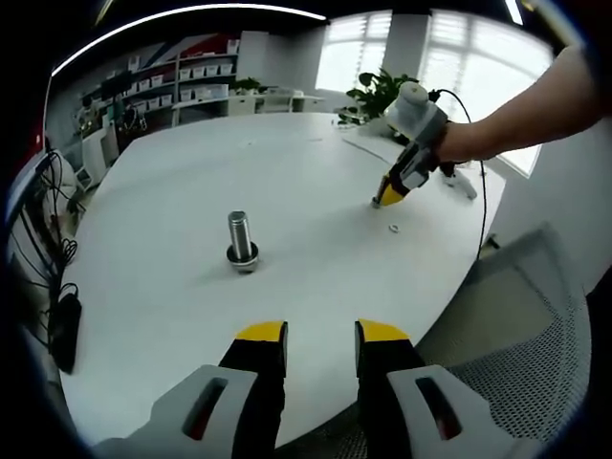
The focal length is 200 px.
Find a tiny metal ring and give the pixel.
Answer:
(393,228)

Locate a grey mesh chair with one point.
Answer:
[521,373]

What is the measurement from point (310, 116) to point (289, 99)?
6.977 ft

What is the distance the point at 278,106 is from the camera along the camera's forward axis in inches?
104.91

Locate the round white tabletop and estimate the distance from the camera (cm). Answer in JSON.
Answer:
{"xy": [306, 172], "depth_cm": 41.9}

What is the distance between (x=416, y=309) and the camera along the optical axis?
0.203 metres

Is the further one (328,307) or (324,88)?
(324,88)

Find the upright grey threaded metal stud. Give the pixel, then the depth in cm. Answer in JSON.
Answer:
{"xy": [241, 239], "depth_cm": 18.8}

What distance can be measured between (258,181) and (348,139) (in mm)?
473

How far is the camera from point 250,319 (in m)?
0.172

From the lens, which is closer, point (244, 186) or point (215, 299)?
point (215, 299)

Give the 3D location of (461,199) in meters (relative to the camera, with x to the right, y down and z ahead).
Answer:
(0.418, -0.097, 0.479)

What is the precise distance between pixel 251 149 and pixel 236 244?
39.8cm

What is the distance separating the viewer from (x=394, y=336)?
88mm

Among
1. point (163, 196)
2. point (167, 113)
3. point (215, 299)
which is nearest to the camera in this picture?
point (215, 299)

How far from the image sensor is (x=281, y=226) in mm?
279

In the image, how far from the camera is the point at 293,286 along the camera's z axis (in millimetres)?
209

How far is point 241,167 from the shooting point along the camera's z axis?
0.406 meters

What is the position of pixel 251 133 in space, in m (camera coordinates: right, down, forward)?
(-0.231, -0.347, 0.623)

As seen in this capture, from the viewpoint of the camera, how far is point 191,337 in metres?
0.144

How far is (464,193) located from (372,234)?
47.2cm
